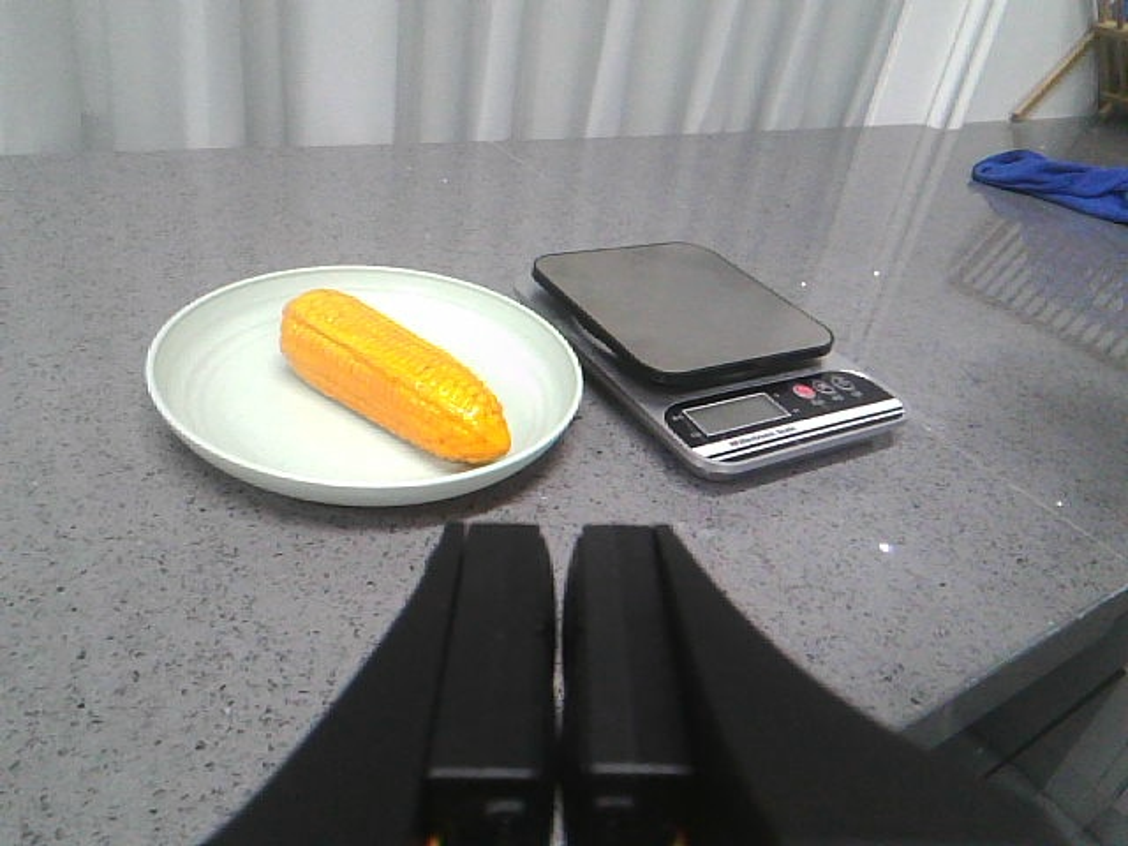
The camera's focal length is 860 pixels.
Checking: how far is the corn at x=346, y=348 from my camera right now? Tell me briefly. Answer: Looks like 388 mm.
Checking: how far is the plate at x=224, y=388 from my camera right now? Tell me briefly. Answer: Looks like 405 mm.
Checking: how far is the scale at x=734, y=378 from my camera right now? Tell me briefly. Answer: Looks like 448 mm.
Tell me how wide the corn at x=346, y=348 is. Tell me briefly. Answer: 43 mm, roughly.
